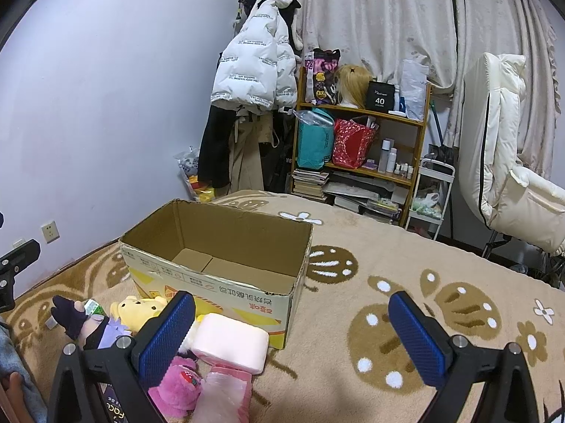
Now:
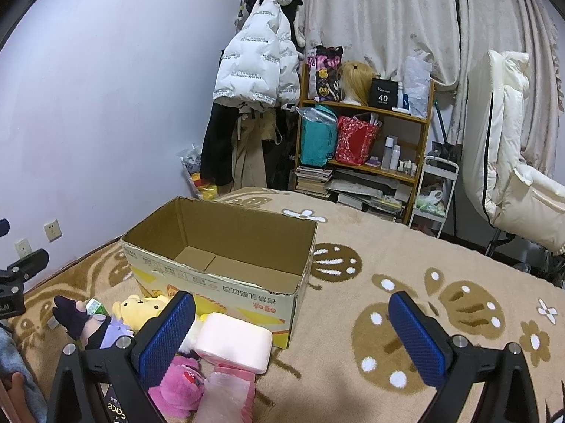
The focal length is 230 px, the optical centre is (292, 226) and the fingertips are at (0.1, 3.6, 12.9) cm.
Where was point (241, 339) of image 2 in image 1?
[237, 339]
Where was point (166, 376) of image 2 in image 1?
[165, 376]
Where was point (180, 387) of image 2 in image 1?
[178, 387]
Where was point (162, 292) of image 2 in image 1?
[159, 292]
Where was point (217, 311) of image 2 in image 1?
[214, 312]
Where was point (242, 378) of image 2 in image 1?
[238, 378]
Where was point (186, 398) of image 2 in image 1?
[183, 398]
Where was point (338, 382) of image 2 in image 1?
[336, 382]
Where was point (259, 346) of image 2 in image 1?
[255, 347]
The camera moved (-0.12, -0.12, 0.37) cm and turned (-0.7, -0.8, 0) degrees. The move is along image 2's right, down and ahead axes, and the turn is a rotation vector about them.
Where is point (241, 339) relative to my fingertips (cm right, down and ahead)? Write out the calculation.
In image 1: (237, 339)
Lens distortion: too large to triangulate
Estimated depth ~ 21.6 cm
Right of the camera ~ -5.4 cm
Down from the camera ~ 11.8 cm
Offset = (right, down, depth) - fingertips = (-5.4, 11.8, 21.6) - (0.1, 3.6, 12.9) = (-5.5, 8.2, 8.7) cm
Is that point where the fingertips would close? no
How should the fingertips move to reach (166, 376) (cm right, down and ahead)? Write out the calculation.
In image 1: (165, 376)
Lens distortion: too large to triangulate
Estimated depth ~ 16.4 cm
Right of the camera ~ -12.4 cm
Down from the camera ~ 14.7 cm
Offset = (right, down, depth) - fingertips = (-12.4, 14.7, 16.4) - (0.1, 3.6, 12.9) = (-12.5, 11.1, 3.5) cm
Is that point where the fingertips would close? no
